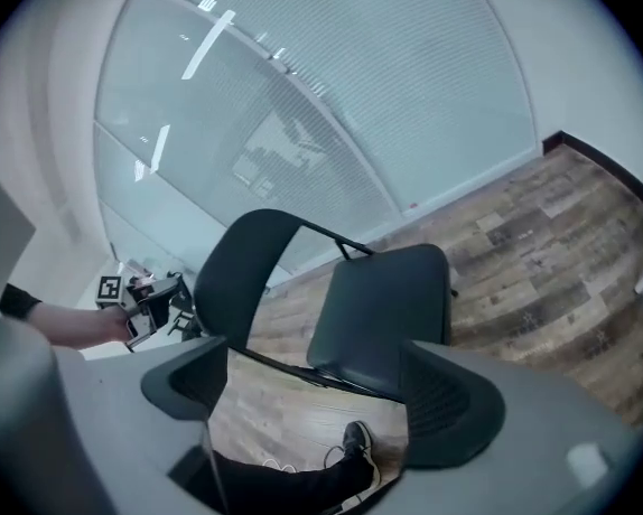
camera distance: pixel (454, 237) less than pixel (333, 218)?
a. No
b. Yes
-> b. Yes
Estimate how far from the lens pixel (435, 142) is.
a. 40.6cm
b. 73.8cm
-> b. 73.8cm
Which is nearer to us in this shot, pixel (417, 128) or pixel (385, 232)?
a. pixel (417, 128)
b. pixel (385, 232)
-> a. pixel (417, 128)
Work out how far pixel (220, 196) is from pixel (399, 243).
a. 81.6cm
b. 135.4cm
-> b. 135.4cm
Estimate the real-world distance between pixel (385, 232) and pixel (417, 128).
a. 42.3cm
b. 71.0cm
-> b. 71.0cm
